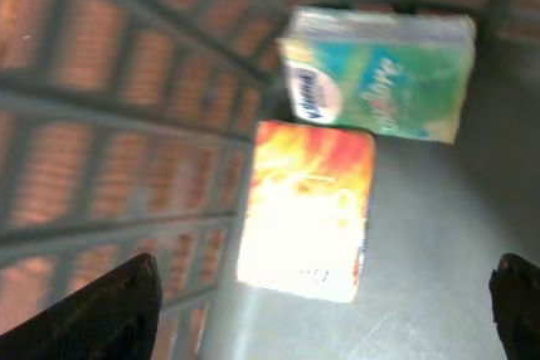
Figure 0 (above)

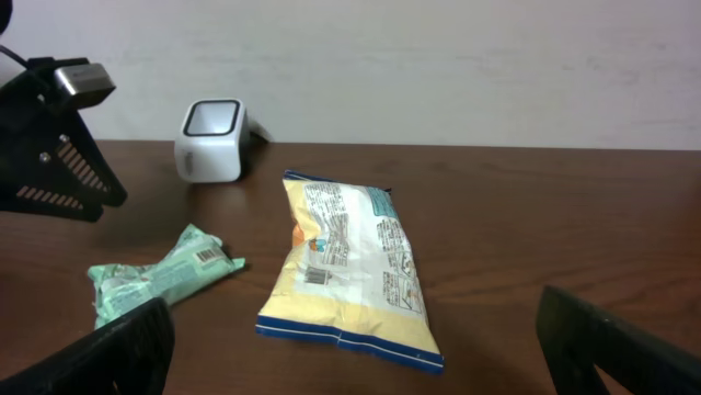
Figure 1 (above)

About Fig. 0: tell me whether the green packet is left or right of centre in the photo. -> right
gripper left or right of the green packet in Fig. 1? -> right
